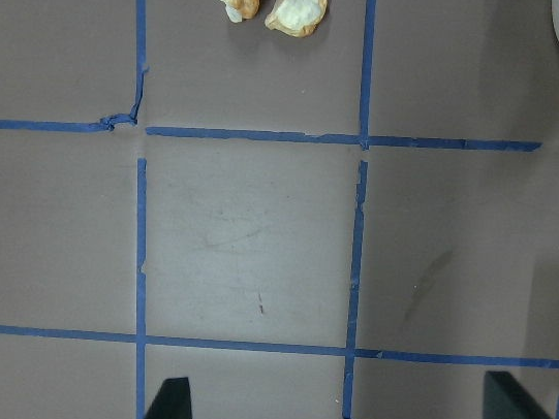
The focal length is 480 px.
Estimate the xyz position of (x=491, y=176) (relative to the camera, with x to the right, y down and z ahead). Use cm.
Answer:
(22.4, -3.5, 49.9)

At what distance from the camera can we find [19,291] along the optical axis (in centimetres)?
56.5

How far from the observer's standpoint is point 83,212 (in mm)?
545

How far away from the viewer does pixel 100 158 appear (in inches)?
21.08

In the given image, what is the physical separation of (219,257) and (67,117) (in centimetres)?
22.6

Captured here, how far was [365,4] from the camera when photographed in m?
0.49

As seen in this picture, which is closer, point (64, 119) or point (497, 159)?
point (497, 159)

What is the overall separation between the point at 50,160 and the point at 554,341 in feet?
1.95

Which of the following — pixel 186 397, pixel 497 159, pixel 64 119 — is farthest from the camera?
pixel 64 119

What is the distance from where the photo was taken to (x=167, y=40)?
51.3 centimetres

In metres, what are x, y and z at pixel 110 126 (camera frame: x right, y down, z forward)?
(-0.184, -0.090, 0.529)

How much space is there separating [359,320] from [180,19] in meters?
0.38

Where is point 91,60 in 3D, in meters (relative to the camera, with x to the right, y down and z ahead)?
(-0.201, -0.160, 0.523)

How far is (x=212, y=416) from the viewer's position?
0.56 m

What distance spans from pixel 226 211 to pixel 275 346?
16.4 cm

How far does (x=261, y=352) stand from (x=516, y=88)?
0.40 meters

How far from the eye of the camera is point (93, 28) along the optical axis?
51.8 centimetres

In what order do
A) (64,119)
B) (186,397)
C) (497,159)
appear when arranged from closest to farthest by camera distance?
(186,397) → (497,159) → (64,119)

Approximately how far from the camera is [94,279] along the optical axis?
555 millimetres

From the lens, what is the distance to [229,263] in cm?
53.8

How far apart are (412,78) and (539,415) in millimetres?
430

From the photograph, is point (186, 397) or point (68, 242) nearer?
point (186, 397)
